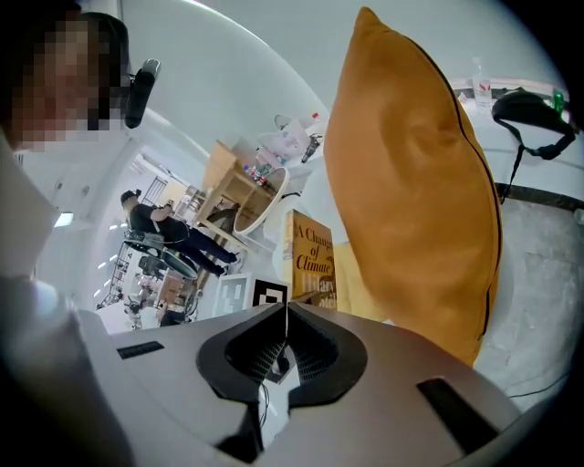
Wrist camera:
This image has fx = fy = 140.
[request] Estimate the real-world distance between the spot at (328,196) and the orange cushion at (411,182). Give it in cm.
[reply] Around 42.8 centimetres, point to point.
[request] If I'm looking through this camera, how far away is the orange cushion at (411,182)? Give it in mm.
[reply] Approximately 112 millimetres.
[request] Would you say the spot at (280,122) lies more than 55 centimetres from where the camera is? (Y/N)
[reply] Y
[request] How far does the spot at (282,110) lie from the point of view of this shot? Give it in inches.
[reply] About 31.9 inches.
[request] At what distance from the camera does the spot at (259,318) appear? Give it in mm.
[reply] Maybe 79 millimetres.
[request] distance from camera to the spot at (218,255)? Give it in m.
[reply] The spot at (218,255) sits about 1.597 metres away.
